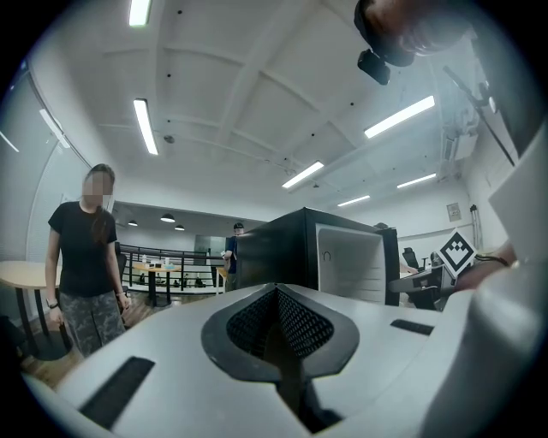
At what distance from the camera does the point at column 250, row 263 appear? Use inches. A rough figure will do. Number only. 13
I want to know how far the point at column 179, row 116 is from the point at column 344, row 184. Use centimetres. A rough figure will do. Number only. 517
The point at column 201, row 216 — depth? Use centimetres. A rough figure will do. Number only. 435
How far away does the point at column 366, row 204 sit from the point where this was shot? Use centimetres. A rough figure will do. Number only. 454
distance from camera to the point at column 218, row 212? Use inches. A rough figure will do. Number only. 137
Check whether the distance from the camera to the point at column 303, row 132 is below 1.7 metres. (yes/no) no
